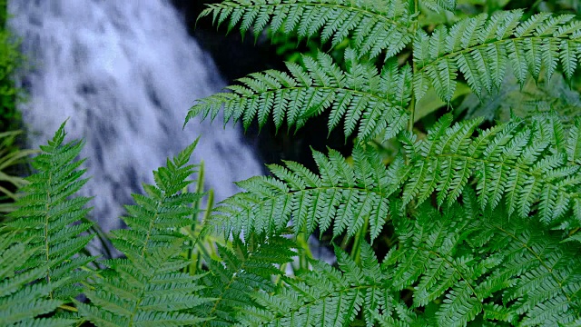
Input: In three-dimensional space, how far apart are the fern leaflet at [319, 96] and the spot at [507, 133]?
[A] 325 mm [B] 194 mm
Output: [B]
Input: What's the distance from my viewpoint to the fern leaflet at [319, 96]?
[A] 823 mm [B] 474 mm
Output: [A]
Input: Let me know the depth of the spot at [468, 153].
[A] 543 mm [B] 773 mm
Output: [B]
Input: distance from camera to the spot at [503, 170]?
[A] 370 mm [B] 756 mm
Output: [B]
